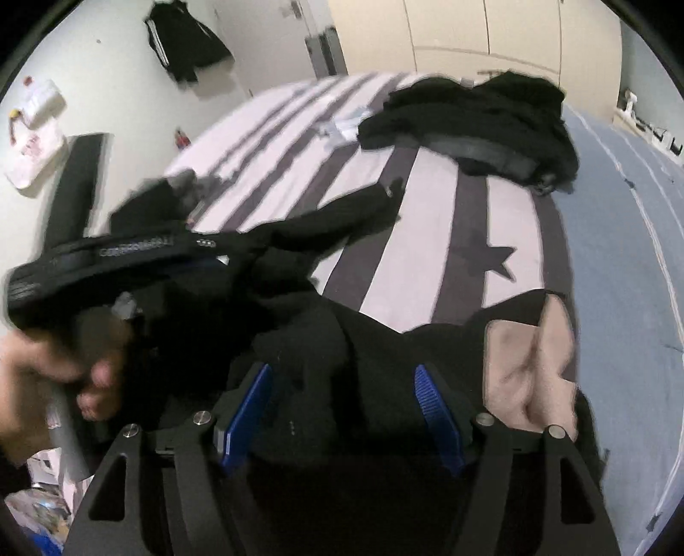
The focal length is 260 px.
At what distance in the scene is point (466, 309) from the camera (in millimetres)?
207

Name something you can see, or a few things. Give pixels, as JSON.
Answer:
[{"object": "blue sheet", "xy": [619, 256]}, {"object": "black jacket", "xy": [184, 38]}]

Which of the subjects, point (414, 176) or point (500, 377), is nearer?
point (500, 377)

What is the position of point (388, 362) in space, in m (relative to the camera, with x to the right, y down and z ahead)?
(0.032, 0.046, 0.174)

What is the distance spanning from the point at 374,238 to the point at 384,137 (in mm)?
217

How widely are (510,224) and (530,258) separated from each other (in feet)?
0.160

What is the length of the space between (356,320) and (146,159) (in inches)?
84.13

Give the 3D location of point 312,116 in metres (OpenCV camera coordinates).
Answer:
(-0.069, -0.419, 0.514)

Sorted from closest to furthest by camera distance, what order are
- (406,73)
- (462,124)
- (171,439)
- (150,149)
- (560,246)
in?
(171,439)
(560,246)
(462,124)
(406,73)
(150,149)

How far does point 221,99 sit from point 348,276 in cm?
256.5

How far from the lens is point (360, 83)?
605 mm

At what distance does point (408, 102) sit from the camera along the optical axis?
1.112 feet

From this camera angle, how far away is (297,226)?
0.859 feet

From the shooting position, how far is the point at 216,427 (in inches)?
2.58

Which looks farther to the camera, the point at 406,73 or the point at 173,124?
the point at 173,124

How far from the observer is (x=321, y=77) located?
1.282m

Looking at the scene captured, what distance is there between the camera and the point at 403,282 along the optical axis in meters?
0.235

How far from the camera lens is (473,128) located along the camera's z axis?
27.7 cm
